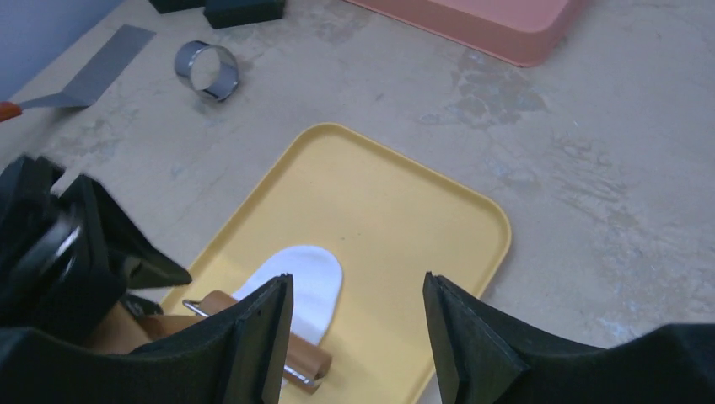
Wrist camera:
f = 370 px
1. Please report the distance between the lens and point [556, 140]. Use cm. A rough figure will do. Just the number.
32
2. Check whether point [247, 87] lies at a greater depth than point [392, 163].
Yep
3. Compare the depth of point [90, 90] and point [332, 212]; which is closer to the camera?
point [332, 212]
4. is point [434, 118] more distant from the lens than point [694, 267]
Yep
